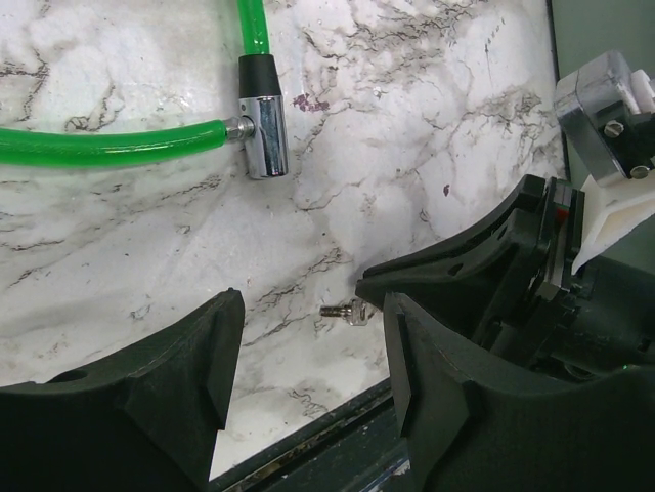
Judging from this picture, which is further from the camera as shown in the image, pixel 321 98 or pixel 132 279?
pixel 321 98

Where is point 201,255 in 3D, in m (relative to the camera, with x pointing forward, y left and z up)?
(0.208, 0.067, -0.002)

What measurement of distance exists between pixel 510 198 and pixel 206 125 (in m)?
0.153

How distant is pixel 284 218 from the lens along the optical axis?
0.772 feet

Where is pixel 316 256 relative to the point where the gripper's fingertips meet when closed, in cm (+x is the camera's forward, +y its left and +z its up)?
(10.7, 0.2, 1.5)

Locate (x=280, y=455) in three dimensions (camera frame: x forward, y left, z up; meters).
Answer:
(0.269, 0.034, -0.138)

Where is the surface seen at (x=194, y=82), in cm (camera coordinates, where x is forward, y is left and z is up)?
(19.1, 6.5, 8.1)

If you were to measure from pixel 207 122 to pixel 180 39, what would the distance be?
1.66 inches

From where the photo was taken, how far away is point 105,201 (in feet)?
0.579

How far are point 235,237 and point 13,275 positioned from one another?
0.320 ft

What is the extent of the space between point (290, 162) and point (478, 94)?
0.195 meters

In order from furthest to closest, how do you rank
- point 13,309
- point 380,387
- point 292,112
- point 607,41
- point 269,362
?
point 607,41 > point 380,387 > point 269,362 > point 292,112 > point 13,309

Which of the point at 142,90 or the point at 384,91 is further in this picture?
the point at 384,91

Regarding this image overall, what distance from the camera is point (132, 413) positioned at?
0.227 ft

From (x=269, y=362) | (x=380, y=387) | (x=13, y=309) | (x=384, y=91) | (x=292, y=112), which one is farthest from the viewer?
(x=380, y=387)

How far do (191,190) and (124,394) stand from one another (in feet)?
0.482

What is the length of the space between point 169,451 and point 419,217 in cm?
25.8

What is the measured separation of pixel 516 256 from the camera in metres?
0.176

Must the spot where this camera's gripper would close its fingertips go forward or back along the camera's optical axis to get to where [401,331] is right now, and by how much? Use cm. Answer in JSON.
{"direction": "back", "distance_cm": 3.0}

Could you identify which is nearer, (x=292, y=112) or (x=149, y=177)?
(x=149, y=177)

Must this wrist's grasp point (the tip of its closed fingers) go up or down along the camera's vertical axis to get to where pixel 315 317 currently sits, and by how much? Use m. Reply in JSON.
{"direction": "down", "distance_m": 0.025}

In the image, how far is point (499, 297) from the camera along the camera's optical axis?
0.192 metres

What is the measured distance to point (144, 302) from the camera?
194 millimetres

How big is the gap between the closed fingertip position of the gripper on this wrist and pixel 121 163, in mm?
95

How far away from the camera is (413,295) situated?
238 millimetres

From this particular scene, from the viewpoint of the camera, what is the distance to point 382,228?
28.8 centimetres

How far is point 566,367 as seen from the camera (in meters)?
0.206
